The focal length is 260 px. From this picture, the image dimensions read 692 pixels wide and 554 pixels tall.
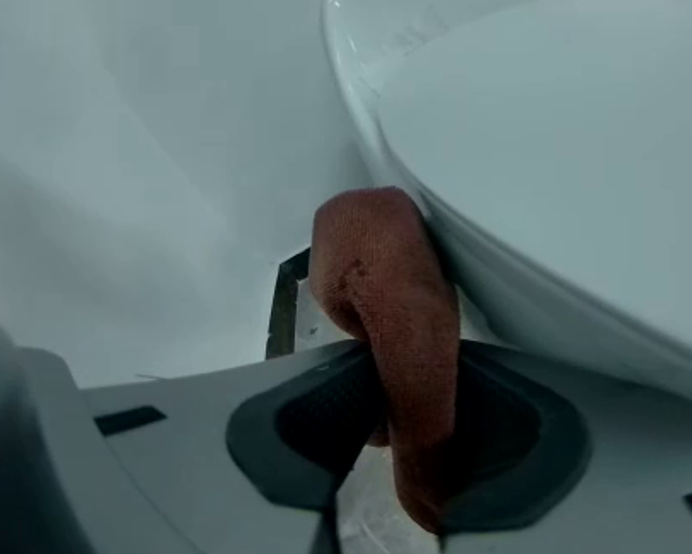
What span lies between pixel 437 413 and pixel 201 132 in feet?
2.461

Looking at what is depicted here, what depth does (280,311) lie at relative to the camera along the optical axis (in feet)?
2.457

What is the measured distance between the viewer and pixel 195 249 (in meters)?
0.610

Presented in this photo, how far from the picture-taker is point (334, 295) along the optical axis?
0.321 feet

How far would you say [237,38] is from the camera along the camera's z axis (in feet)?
1.409

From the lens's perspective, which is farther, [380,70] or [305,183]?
[305,183]

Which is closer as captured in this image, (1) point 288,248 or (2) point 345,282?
(2) point 345,282

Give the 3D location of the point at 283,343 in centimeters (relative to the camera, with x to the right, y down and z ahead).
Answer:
(-16.1, 17.1, 69.5)

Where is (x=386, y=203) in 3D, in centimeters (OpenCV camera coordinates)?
(1.4, -2.7, 9.3)

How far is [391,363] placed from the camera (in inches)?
3.40

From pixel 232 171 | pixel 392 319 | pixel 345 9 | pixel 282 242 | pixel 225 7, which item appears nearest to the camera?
pixel 392 319

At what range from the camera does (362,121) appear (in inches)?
6.87

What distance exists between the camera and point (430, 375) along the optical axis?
3.25 inches

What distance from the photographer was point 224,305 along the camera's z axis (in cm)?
61.9

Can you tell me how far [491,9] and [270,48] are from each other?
488 mm

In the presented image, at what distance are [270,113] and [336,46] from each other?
42.3 centimetres

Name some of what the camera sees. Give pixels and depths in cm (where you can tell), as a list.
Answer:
- bowl [674, 190]
- cloth [382, 290]: 8.6 cm

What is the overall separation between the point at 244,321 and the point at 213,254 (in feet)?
0.594
